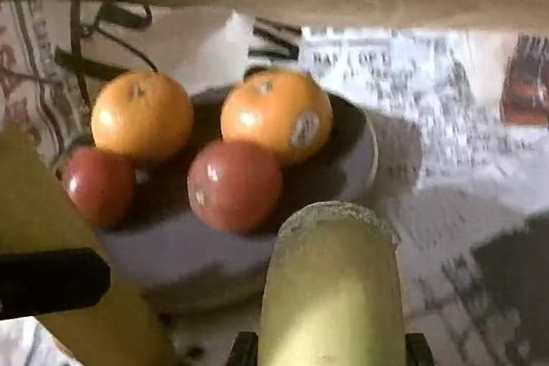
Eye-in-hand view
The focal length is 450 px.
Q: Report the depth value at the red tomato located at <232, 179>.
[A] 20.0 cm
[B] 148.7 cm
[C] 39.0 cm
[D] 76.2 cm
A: A
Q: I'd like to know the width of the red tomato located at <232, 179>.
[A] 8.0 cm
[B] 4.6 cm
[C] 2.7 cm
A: B
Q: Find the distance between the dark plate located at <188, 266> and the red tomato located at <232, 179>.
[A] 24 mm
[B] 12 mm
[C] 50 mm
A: C
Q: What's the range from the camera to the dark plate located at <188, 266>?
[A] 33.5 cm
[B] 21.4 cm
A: B
